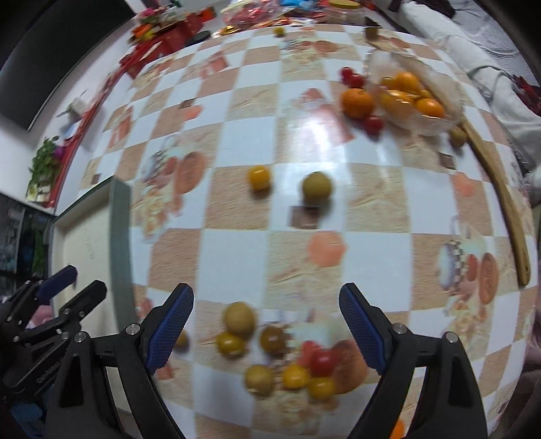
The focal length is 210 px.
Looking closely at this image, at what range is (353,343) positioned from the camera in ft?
0.453

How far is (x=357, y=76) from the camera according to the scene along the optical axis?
0.180m

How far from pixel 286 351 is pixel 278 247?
0.287 feet

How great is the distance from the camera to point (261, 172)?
0.173 m

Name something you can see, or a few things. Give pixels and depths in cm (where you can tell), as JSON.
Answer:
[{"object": "wooden spoon", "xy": [503, 206]}, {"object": "clear bowl", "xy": [436, 126]}, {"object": "green fruit", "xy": [316, 186], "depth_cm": 15.4}, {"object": "yellow fruit", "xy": [259, 177], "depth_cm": 17.4}]

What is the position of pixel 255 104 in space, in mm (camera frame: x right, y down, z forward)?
(-12, -152, 219)

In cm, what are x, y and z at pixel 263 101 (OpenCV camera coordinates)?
(-0.2, -15.6, 21.7)

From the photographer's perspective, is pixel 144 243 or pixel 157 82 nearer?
pixel 144 243

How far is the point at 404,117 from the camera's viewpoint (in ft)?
0.462

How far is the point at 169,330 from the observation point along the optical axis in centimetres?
7.7

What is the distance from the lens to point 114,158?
26.6cm

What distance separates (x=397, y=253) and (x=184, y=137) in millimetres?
267

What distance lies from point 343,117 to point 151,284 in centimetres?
27.2

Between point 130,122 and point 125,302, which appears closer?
point 125,302

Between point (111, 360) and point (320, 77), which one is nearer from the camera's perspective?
point (111, 360)

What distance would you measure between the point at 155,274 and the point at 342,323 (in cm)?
18.5

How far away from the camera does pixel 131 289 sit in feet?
0.630

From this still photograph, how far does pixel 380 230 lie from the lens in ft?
0.509
